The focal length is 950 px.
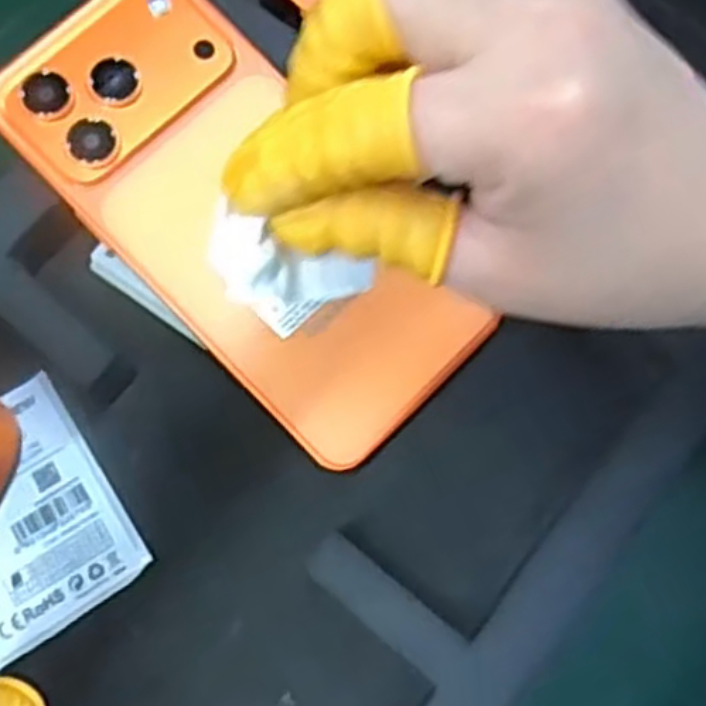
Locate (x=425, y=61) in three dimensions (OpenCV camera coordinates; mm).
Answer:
(14, -55, 176)

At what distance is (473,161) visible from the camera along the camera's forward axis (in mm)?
170

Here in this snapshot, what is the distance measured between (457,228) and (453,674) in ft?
0.42

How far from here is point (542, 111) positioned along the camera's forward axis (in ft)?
0.54

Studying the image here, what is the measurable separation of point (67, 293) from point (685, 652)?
22.5cm

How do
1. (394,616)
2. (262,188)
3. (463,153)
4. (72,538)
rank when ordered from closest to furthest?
(463,153) < (262,188) < (394,616) < (72,538)

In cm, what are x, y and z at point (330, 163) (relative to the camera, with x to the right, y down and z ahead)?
(-0.4, -3.6, 18.0)

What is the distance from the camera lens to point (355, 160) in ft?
0.58

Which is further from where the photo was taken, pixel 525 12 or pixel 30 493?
pixel 30 493

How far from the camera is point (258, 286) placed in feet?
0.66

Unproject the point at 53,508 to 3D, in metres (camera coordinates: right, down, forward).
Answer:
(-0.092, 0.048, 0.298)

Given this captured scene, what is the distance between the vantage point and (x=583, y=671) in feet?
0.96

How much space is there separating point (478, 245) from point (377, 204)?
23mm

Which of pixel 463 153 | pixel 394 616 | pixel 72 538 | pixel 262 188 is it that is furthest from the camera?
pixel 72 538

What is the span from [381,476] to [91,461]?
9.1 cm

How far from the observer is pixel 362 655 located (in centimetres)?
28.3

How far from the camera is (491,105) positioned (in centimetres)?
16.5

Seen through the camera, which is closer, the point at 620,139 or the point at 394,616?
the point at 620,139

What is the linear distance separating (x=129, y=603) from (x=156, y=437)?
0.164 ft

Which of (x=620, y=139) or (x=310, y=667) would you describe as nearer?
(x=620, y=139)

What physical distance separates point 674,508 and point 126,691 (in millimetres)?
178

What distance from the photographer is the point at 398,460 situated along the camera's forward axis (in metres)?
0.30

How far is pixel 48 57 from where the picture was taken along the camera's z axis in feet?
0.96
